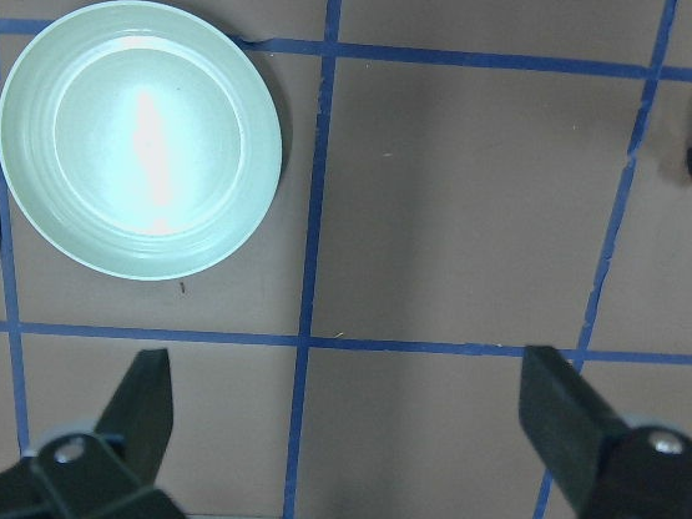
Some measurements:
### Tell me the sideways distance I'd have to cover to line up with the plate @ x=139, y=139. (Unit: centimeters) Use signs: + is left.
13.7

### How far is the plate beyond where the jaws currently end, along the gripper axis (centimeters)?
27.5

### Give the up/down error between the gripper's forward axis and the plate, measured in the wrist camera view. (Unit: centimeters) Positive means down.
-4.0

